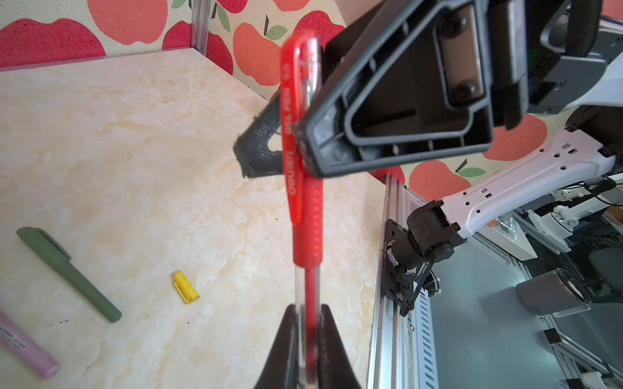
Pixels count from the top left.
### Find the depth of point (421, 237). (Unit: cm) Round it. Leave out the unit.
40

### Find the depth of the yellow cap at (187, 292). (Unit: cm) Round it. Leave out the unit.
27

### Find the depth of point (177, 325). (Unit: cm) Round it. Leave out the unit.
25

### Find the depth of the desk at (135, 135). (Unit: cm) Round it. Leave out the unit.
38

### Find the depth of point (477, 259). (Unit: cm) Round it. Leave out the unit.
64

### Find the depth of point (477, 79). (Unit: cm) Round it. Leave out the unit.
7

